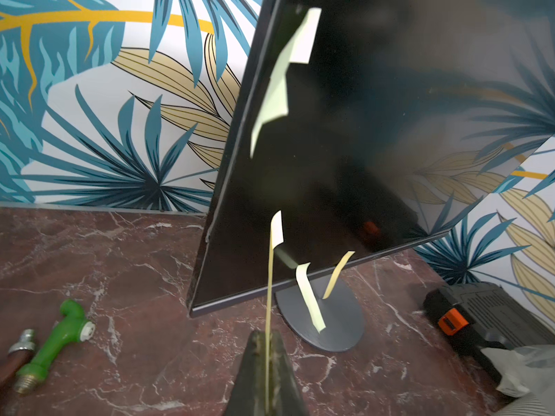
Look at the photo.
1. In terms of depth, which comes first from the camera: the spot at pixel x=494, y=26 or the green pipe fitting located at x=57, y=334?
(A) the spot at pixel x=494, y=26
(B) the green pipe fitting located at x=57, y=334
A
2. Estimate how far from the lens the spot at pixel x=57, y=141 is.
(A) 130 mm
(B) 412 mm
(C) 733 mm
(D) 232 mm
B
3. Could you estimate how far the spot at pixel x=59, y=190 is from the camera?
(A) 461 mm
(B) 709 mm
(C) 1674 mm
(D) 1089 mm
A
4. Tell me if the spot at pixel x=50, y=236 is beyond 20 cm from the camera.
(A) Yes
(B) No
A
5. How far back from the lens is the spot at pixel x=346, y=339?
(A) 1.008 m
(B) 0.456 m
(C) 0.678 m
B
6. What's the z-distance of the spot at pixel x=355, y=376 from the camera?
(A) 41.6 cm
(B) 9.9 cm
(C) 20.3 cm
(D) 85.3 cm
A
